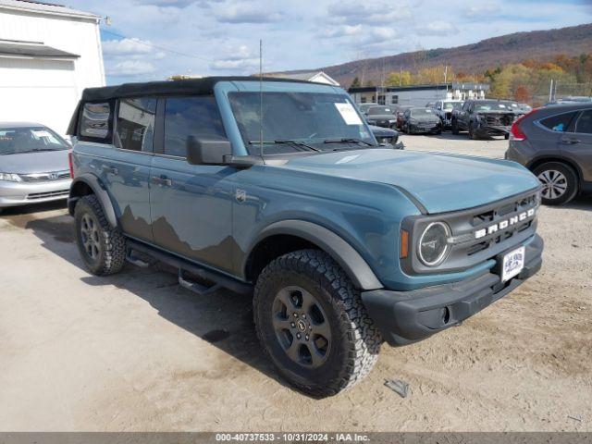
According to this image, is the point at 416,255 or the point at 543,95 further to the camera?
the point at 543,95

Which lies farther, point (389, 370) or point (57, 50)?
point (57, 50)

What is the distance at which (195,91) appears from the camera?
3.74 m

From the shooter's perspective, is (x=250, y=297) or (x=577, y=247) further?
(x=577, y=247)

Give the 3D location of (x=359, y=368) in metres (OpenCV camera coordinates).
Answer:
(0.36, 0.84, 2.75)

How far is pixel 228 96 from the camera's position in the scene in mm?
3549

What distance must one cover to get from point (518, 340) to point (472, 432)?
1194mm

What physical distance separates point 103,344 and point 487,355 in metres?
2.88

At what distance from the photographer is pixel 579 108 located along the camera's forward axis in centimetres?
754

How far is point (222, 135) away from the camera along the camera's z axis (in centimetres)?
349

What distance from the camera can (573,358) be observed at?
336 centimetres

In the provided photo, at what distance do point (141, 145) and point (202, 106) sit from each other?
3.11 feet

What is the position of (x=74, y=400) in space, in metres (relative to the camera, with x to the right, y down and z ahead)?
(-1.40, 1.13, 3.04)

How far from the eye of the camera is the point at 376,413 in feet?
9.32

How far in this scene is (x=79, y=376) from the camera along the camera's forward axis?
3283 millimetres

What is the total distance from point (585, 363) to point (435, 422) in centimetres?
131

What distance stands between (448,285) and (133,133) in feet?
10.6

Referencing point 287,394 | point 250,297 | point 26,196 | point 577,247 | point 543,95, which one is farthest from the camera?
point 543,95

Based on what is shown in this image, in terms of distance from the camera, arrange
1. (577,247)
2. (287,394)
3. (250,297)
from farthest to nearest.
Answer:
(577,247)
(250,297)
(287,394)

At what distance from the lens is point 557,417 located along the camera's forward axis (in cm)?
277

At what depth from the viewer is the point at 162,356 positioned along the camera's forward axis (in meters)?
3.52

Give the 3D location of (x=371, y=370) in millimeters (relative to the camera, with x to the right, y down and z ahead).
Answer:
(494, 974, 3143)

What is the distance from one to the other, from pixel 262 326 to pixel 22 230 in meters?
5.71
